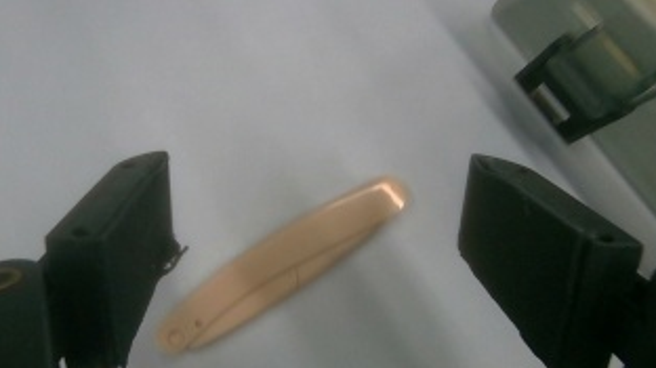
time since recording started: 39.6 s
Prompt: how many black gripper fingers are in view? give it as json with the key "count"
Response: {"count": 2}

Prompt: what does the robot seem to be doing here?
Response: it seems to be lining up its gripper to pick up the long copper-coloured item.

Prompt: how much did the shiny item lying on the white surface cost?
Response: can't tell from the photo

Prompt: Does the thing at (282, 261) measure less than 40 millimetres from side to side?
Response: yes

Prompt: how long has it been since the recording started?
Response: 39.6 seconds

